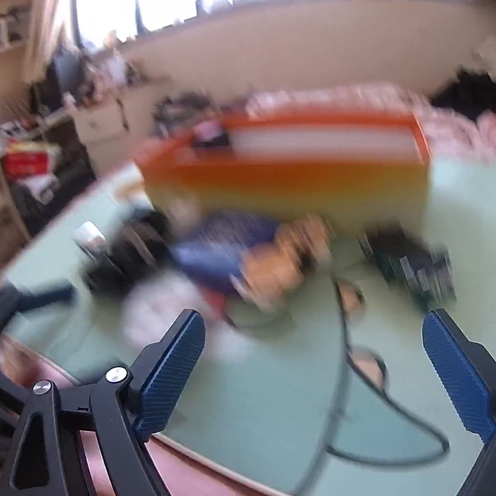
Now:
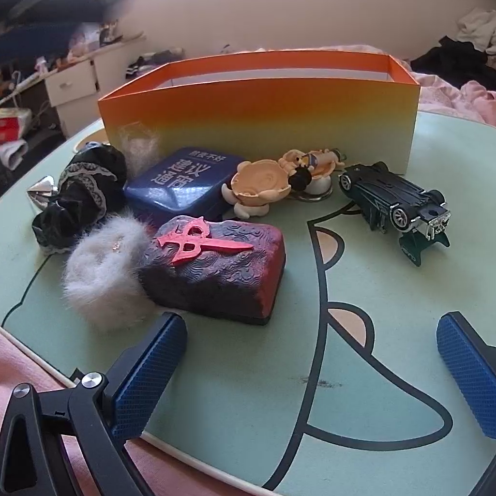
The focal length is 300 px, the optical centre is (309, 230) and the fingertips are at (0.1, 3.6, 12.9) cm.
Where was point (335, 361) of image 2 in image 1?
[354, 397]
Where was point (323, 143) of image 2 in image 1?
[345, 205]
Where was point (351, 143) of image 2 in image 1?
[370, 204]
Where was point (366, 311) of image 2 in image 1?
[382, 357]
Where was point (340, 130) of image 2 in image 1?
[360, 193]
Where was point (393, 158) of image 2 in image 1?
[408, 216]
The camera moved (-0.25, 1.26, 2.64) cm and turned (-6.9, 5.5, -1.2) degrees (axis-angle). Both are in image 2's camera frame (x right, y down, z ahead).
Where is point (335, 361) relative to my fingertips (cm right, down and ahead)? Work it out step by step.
Match in image 1: (354, 397)
Lens distortion: too large to triangulate
Depth ≈ 11.3 cm
Right of the camera ≈ 1.0 cm
Down from the camera ≈ 5.3 cm
Offset = (right, down, depth) - fingertips = (1.0, 5.3, 11.3) - (0.1, 3.6, 12.9) = (0.9, 1.7, -1.6) cm
Between the fingers? maybe
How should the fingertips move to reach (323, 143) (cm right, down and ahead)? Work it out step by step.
Match in image 1: (345, 205)
Lens distortion: too large to triangulate
Depth ≈ 21.3 cm
Right of the camera ≈ 1.0 cm
Down from the camera ≈ -6.4 cm
Offset = (right, down, depth) - fingertips = (1.0, -6.4, 21.3) - (0.1, 3.6, 12.9) = (0.9, -10.0, 8.4) cm
Between the fingers? no
